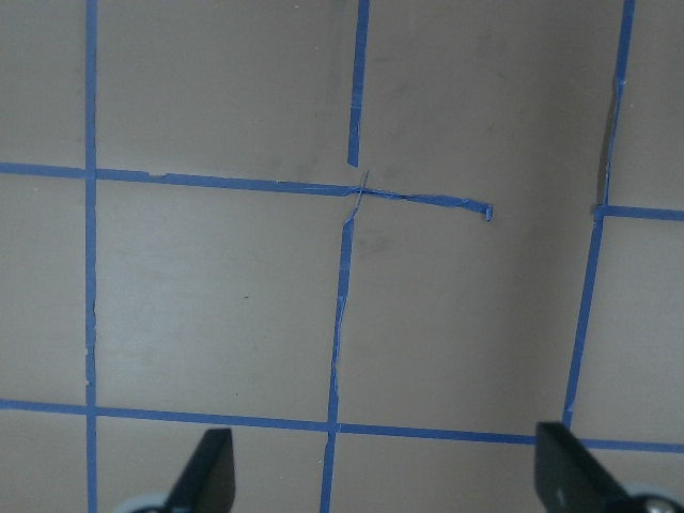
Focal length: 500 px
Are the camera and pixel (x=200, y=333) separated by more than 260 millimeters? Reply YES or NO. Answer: YES
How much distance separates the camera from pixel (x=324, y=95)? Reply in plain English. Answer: Its depth is about 454 millimeters.
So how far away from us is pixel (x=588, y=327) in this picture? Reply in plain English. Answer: Looks like 490 millimeters.
